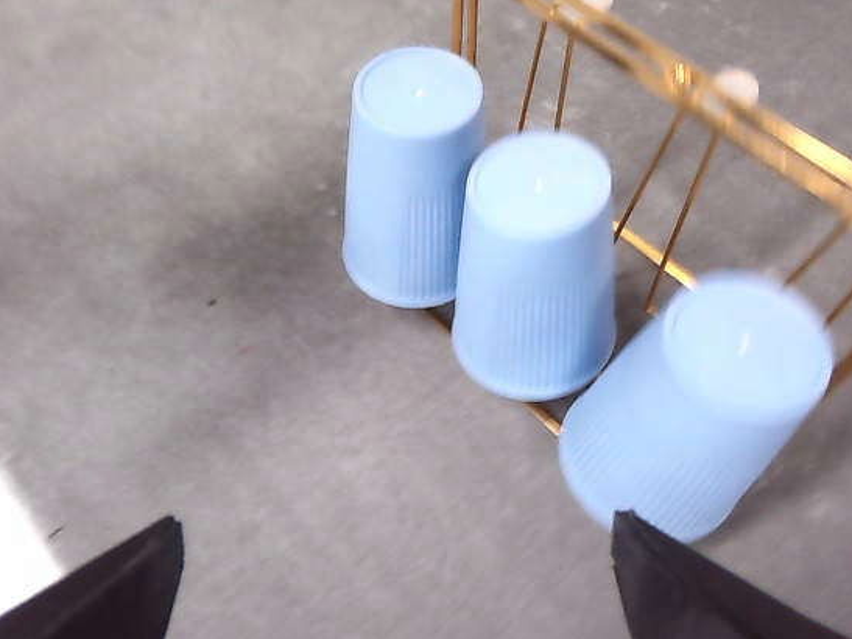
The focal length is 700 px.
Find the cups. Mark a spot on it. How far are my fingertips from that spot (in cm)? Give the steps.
Where the fingertips would meet: pixel (402, 537), depth ≈ 12.3 cm
Cups: pixel (413, 151), depth ≈ 29.6 cm
Forward = object depth - fingertip depth = 29.6 - 12.3 = 17.3 cm
Right of the fingertips ≈ 0.6 cm
Down from the fingertips ≈ -12.1 cm
Distance = √(forward² + right² + down²) = √(17.3² + 0.6² + (-12.1)²) = 21.1 cm
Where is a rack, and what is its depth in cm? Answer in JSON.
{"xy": [760, 130], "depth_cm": 26.6}
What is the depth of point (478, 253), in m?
0.289
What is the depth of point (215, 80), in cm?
52.8
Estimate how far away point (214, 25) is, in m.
0.555
